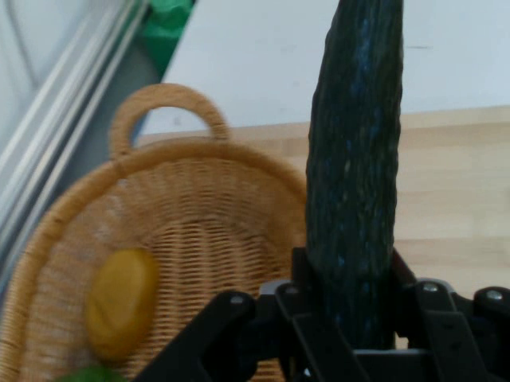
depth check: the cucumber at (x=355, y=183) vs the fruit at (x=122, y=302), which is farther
the fruit

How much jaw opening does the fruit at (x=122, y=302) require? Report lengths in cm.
~5.4 cm

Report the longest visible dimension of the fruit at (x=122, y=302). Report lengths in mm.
~88 mm

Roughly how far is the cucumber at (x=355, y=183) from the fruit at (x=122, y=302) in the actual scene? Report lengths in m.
~0.276 m

